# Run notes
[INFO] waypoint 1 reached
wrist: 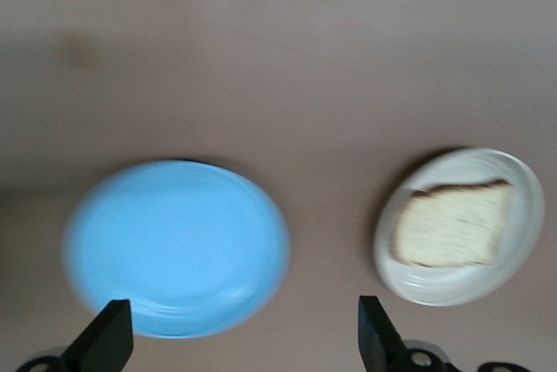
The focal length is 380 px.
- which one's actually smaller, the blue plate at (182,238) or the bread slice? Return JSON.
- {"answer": "bread slice"}
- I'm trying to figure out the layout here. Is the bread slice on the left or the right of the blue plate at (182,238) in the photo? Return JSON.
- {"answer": "right"}
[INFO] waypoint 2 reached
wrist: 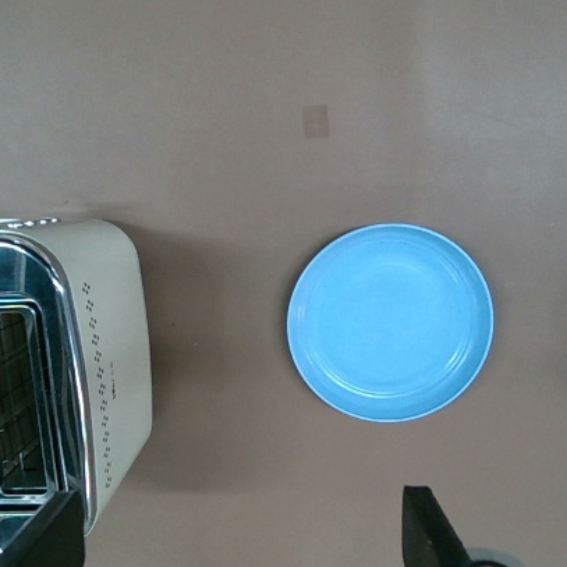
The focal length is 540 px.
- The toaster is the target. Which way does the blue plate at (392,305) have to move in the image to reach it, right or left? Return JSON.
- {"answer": "left"}
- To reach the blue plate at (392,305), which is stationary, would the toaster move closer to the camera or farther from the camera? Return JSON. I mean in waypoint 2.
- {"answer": "farther"}
